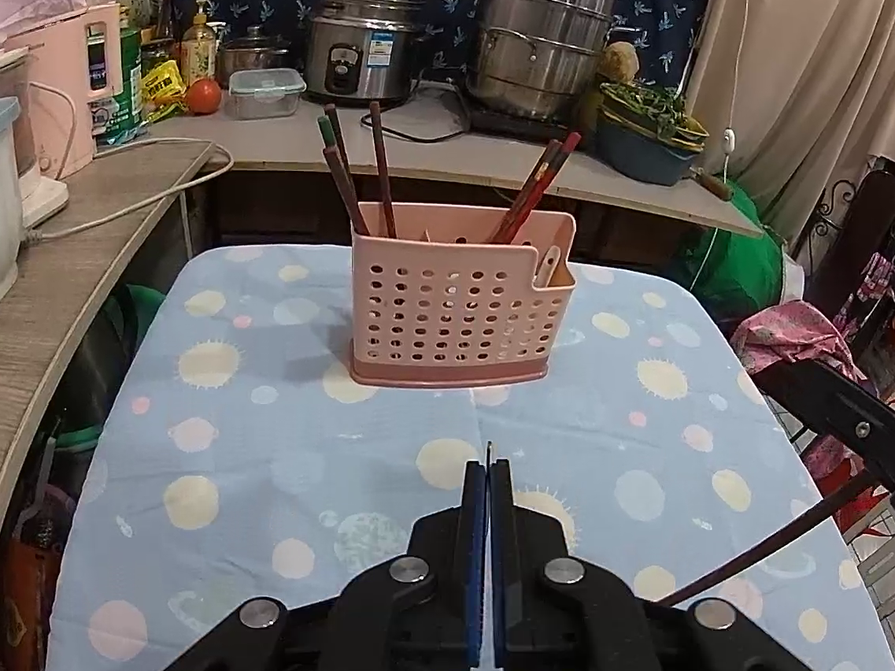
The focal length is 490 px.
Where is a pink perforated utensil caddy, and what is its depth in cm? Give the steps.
Location: (445, 311)
Edges: (352, 294), (568, 299)
Apparent size = √((568 - 352)² + (299 - 294)²) = 216 px
Real size ≈ 17.8 cm
Depth = focal length · real size / apparent size = 490 · 17.8 / 216 = 40.4 cm
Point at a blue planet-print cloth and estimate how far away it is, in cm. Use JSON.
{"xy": [248, 471], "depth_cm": 32.4}
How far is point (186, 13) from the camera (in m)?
0.716
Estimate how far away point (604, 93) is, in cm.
86.5
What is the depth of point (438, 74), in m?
1.157
